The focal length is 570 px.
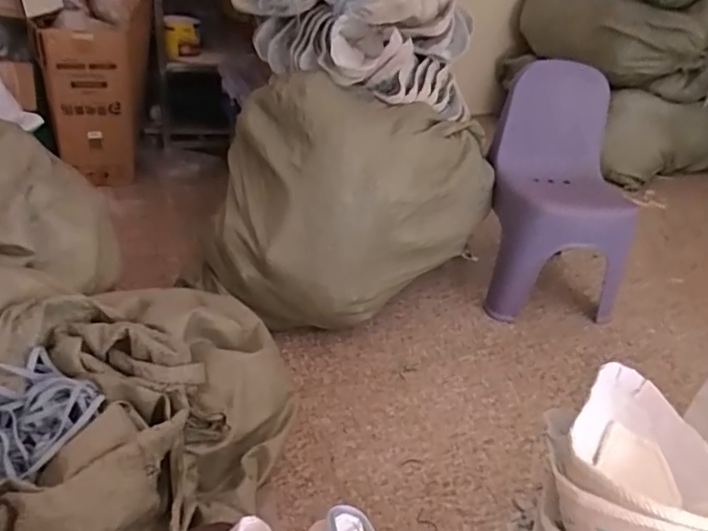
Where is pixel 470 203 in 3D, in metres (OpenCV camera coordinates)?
(0.265, -0.141, 1.312)

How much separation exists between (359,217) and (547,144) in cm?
56.6

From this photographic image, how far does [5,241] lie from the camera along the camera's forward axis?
2.939 ft

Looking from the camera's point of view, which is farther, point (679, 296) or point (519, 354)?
point (679, 296)

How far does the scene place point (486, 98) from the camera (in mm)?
2555

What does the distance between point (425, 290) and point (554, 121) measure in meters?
0.517

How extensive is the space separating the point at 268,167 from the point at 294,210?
10.4 cm

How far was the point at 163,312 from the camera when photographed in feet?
2.861

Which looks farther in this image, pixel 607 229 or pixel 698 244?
pixel 698 244

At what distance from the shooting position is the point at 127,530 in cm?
57.9

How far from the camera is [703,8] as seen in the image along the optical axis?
6.295 ft

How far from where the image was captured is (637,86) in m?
2.002

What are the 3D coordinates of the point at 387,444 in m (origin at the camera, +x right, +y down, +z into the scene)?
(0.063, 0.341, 1.098)

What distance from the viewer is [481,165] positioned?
1.356 metres

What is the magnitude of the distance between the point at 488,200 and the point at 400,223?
0.300 m

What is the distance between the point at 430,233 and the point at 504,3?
1340mm

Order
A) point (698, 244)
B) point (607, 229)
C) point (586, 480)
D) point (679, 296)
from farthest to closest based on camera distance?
point (698, 244), point (679, 296), point (607, 229), point (586, 480)

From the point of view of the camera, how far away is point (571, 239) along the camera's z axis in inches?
53.09

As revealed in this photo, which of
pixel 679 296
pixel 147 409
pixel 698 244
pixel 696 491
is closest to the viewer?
pixel 696 491

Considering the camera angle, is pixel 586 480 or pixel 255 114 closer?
pixel 586 480

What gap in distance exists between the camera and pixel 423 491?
1028mm

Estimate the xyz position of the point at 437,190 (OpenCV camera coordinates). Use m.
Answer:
(0.178, -0.161, 1.225)

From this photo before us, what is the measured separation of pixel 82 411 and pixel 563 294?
1.263 meters
